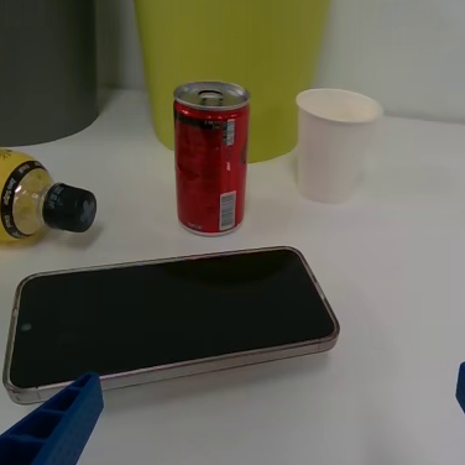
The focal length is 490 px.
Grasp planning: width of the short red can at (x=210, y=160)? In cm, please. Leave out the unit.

5.1

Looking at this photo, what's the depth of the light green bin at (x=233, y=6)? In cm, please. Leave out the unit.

38.0

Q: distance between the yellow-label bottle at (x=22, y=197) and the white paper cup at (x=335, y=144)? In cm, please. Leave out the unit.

23.0

